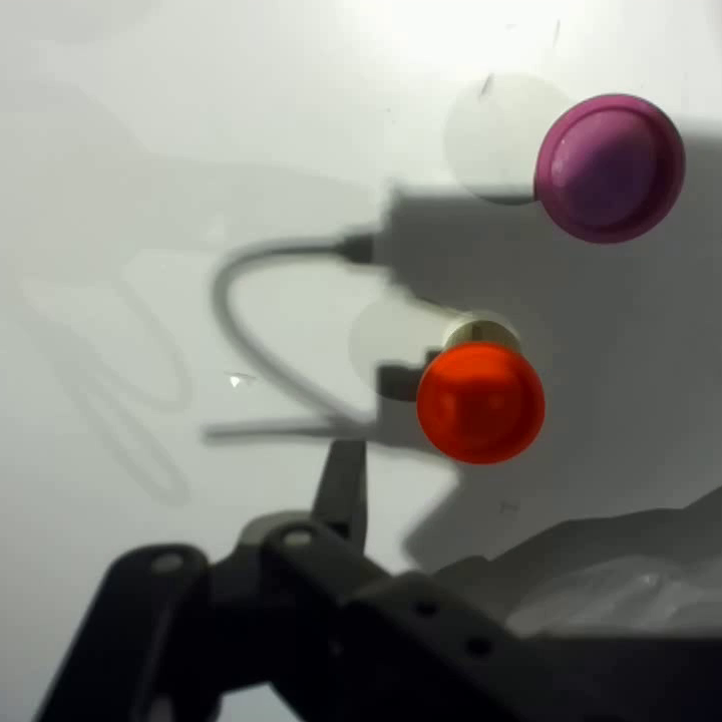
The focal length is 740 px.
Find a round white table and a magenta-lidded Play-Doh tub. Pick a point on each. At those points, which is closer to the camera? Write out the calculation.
Round white table: at (33, 181), depth ≈ 33.5 cm
Magenta-lidded Play-Doh tub: at (611, 168), depth ≈ 25.7 cm
Comparison: 25.7 < 33.5
Closer to the camera: magenta-lidded Play-Doh tub
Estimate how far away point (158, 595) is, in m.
0.10
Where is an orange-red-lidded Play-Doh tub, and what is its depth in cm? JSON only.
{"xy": [480, 404], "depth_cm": 30.0}
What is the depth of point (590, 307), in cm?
32.9
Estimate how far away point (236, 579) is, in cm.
11.3
